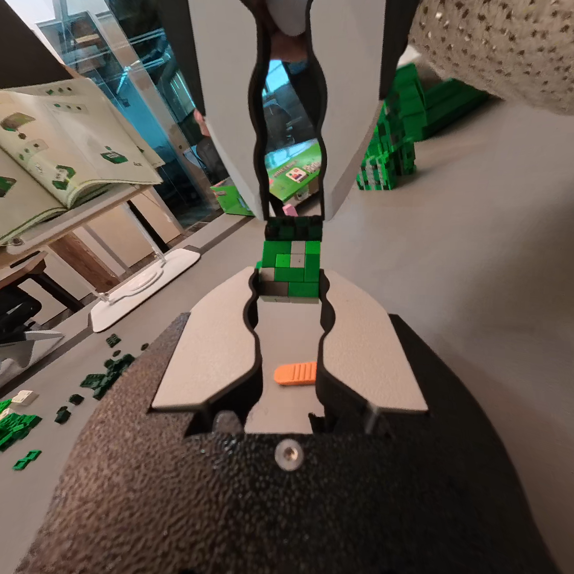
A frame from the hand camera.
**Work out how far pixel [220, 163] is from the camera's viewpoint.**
About 3.233 meters.

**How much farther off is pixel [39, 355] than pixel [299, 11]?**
About 0.329 meters.

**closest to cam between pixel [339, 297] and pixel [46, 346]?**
Pixel [339, 297].

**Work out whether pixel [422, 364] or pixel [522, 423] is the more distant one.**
Pixel [522, 423].

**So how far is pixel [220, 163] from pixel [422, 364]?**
About 3.700 meters.

